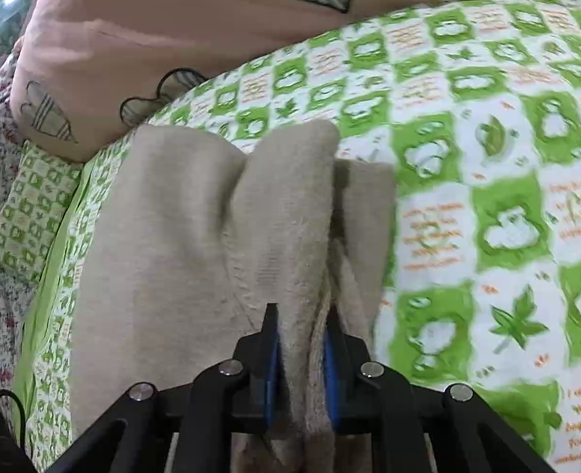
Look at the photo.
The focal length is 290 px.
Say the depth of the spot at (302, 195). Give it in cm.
It's roughly 13.2 cm from the lens.
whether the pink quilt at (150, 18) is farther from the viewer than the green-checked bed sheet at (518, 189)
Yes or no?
Yes
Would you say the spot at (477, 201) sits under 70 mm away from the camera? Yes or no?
No
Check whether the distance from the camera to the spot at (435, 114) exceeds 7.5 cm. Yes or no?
Yes
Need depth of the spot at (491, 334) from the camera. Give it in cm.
Somewhere near 9.4 cm.
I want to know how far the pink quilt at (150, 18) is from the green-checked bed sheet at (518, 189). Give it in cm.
Roughly 39.7 cm in a straight line.
